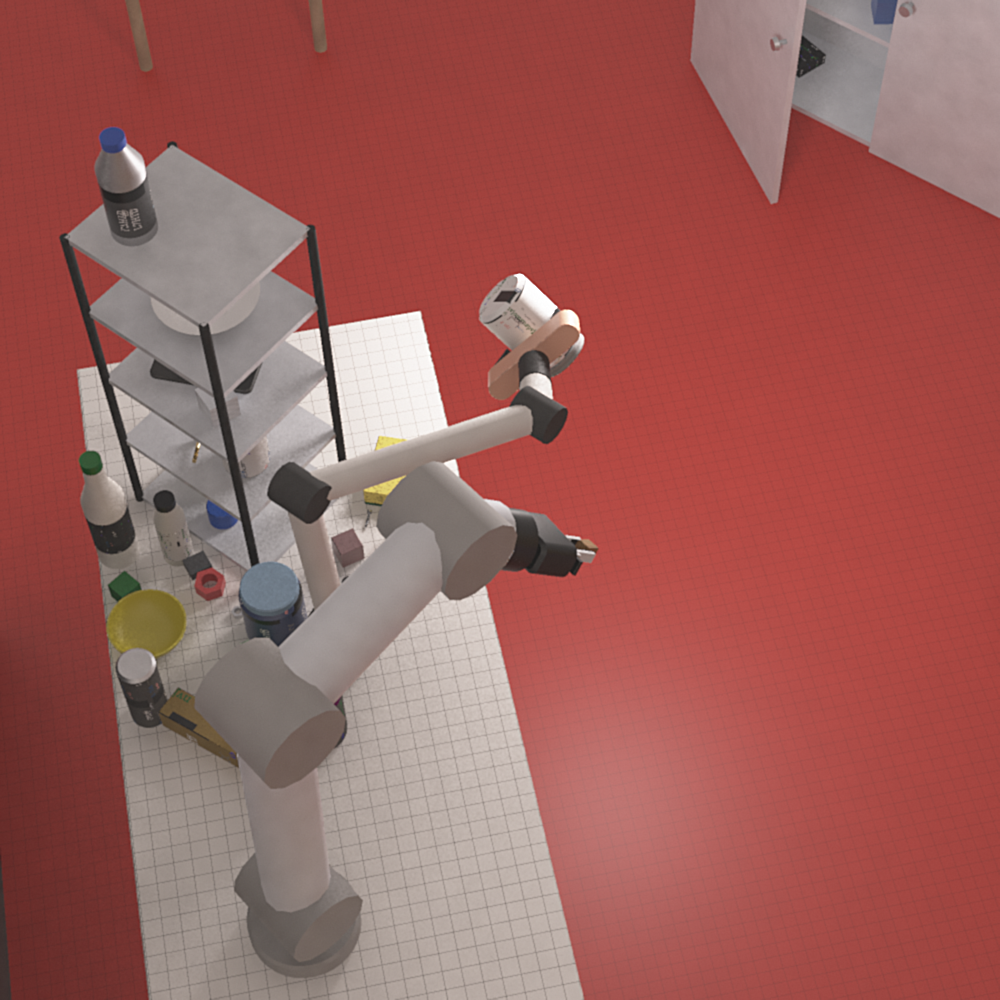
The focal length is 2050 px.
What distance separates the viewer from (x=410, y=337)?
10.336 feet

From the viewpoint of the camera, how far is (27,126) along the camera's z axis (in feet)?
14.26

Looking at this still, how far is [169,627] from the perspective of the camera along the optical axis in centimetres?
286.4

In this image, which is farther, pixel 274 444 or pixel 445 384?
pixel 445 384

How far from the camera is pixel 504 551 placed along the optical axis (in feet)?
7.65

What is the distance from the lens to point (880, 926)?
10.898 feet

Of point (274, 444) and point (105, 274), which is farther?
point (105, 274)

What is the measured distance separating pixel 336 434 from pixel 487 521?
2.082 feet

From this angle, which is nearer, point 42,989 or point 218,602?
point 218,602

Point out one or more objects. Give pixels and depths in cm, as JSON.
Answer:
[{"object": "can", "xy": [141, 686], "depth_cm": 268.2}, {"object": "bottle", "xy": [171, 528], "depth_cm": 284.4}]

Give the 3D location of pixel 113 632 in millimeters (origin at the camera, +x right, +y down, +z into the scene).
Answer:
(-537, 184, 2844)

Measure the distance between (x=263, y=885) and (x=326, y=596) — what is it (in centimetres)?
38.8

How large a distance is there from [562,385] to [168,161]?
147.9 cm

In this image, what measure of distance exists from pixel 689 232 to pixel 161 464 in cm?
164.3

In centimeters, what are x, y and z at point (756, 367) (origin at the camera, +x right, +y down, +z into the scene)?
(49.6, -25.6, 396.0)

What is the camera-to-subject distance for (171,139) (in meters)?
4.32

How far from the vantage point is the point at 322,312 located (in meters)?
2.64

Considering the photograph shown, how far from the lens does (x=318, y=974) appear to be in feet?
8.45
